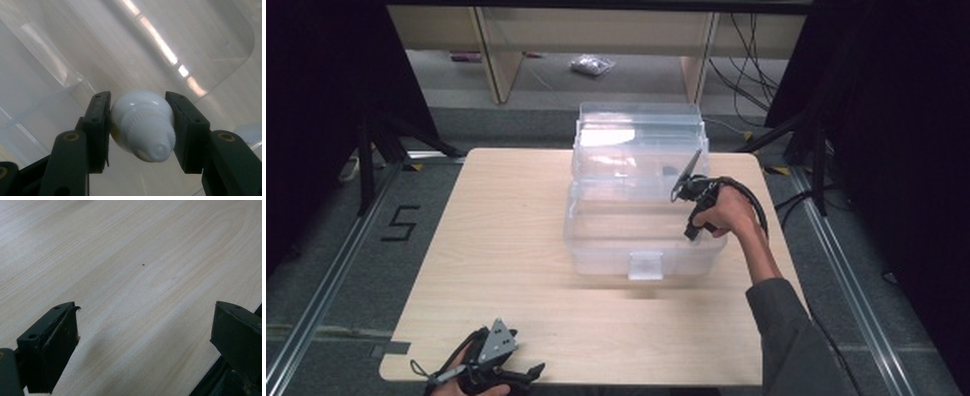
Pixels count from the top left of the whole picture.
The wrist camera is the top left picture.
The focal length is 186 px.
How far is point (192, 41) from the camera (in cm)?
17.7
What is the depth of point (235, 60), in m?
0.180
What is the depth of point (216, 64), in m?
0.181
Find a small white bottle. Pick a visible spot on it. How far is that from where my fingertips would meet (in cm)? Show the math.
Where the fingertips would meet: at (134, 104), depth ≈ 11.2 cm
Small white bottle: at (142, 128), depth ≈ 7.4 cm
Ahead = object depth - fingertip depth = 7.4 - 11.2 = -3.8 cm
Right of the fingertips ≈ 0.0 cm
Down from the fingertips ≈ 0.7 cm
Straight-line distance = √(ahead² + right² + down²) = √((-3.8)² + 0.0² + 0.7²) = 3.9 cm
